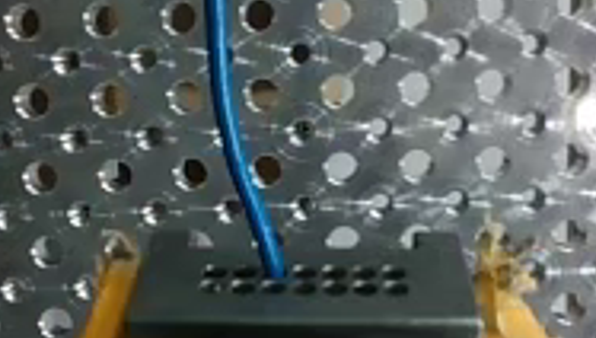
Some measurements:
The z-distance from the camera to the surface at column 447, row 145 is 0.252 meters.
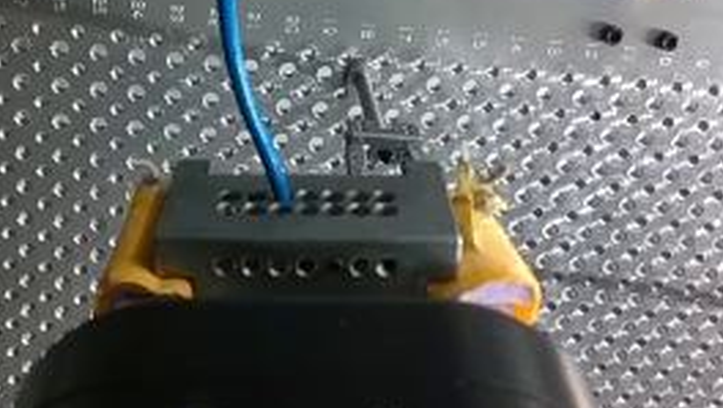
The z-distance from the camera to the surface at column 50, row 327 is 0.491 meters.
